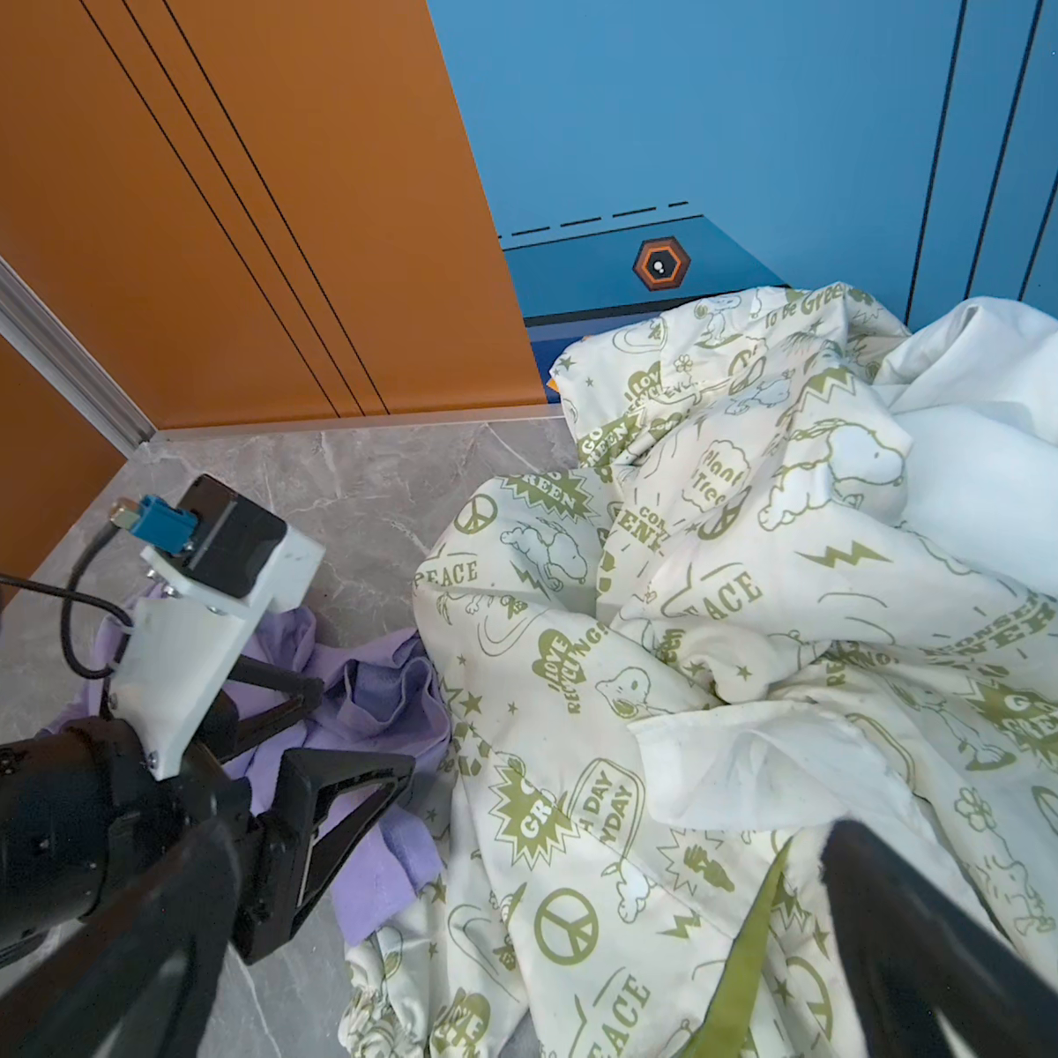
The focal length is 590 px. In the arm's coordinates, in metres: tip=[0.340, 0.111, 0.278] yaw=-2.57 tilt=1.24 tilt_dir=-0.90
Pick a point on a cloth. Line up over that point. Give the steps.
Cloth: pixel (698, 607)
Where the gripper would land: (678, 1015)
Gap right in the image ≈ 0.043 m
Gap up in the image ≈ 0.124 m
Image right, in the arm's axes = (cos(yaw), sin(yaw)) = (cos(-2.57), sin(-2.57)) = (-0.841, -0.541)
Image up, in the arm's axes = (-sin(yaw), cos(yaw)) = (0.541, -0.841)
Move = gap right × image right + gap up × image up = 0.043 × (-0.841, -0.541) + 0.124 × (0.541, -0.841) = (0.031, -0.128) m
New position = tip + move = (0.340, 0.111) + (0.031, -0.128) = (0.371, -0.017) m
Length of the move = √(0.031² + (-0.128)²) = 0.132 m
Lined up already (within 0.02 m)? 0.132 ≥ 0.02, so no
